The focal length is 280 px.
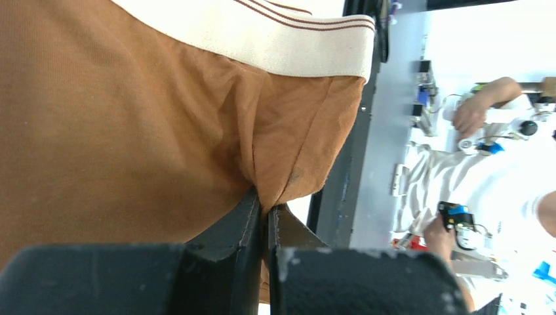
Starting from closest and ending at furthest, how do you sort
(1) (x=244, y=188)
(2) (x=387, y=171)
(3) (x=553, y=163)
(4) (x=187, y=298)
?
(4) (x=187, y=298) < (1) (x=244, y=188) < (2) (x=387, y=171) < (3) (x=553, y=163)

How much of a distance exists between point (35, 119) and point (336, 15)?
27.7 cm

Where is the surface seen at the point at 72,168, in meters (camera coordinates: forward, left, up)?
(0.105, 0.076, -0.003)

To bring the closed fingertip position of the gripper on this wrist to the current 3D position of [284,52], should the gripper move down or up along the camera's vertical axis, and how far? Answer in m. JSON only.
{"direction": "up", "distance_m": 0.073}

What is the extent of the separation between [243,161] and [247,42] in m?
0.061

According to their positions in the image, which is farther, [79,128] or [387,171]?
[387,171]

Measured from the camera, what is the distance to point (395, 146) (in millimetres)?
645

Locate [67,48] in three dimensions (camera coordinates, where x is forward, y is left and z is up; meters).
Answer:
(0.100, 0.074, 0.040)

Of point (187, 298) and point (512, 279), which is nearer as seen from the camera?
point (187, 298)

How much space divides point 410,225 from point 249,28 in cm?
111.4

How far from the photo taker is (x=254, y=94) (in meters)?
0.140

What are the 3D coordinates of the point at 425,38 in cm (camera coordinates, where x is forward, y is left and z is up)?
(76.9, -40.7, 33.6)

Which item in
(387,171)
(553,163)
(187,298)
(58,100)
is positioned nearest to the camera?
(187,298)

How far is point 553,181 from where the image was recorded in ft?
2.976

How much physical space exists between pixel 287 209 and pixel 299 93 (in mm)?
63

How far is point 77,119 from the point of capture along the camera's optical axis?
0.104 m

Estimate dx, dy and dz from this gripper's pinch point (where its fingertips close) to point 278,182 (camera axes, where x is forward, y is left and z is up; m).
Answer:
(-0.024, -0.006, 0.007)

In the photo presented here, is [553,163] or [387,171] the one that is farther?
[553,163]

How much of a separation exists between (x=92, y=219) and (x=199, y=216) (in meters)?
0.048

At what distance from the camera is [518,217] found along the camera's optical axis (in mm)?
934

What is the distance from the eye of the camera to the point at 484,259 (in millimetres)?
928

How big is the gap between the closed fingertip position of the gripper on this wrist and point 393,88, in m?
0.485

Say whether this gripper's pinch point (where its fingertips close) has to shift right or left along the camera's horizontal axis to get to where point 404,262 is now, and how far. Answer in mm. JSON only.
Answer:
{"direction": "right", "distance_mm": 20}

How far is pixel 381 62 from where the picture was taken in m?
0.439

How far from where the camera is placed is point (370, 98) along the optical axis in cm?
42.6

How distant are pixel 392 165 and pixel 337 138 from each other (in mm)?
569

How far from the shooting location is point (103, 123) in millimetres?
110
